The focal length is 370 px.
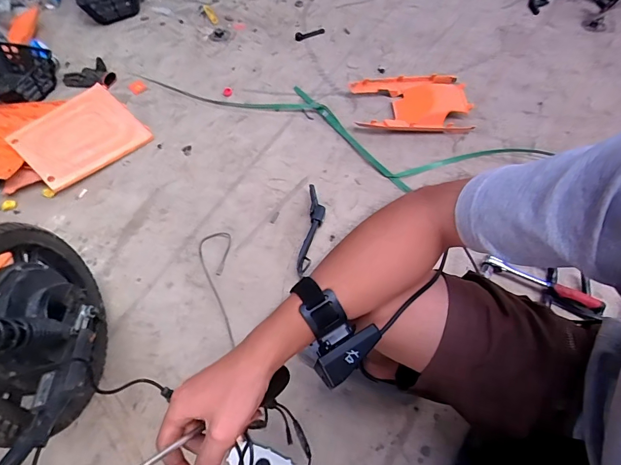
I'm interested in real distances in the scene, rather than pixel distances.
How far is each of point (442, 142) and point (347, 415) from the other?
832 millimetres

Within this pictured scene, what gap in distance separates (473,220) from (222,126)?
3.461 feet

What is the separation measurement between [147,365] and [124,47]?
4.322ft

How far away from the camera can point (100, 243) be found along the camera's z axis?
0.989 m

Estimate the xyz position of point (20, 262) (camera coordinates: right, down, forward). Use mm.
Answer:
(-520, 53, 659)

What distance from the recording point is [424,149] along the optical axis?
1.121 metres

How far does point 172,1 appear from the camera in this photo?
5.462 feet

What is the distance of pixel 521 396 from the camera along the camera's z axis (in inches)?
16.26

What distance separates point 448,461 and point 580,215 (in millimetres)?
624

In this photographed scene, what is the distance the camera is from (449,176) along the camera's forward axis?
106.6 cm

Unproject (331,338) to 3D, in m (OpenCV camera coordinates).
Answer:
(0.020, 0.101, 0.352)

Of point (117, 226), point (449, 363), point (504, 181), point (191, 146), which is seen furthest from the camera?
point (191, 146)

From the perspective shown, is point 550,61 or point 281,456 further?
point 550,61

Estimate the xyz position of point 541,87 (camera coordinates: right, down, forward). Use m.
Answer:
(0.805, -0.505, 1.283)

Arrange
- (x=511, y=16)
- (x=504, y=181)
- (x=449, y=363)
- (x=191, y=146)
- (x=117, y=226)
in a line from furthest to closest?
(x=511, y=16) → (x=191, y=146) → (x=117, y=226) → (x=449, y=363) → (x=504, y=181)

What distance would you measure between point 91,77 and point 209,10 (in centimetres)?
59.9

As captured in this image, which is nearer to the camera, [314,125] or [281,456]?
[281,456]

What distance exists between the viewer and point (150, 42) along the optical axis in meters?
1.506

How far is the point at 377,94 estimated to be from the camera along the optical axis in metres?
1.256

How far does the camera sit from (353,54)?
1.414m

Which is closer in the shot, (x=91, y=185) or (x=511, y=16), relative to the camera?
(x=91, y=185)

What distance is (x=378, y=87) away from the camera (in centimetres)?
125.4

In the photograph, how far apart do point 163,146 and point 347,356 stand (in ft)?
3.427
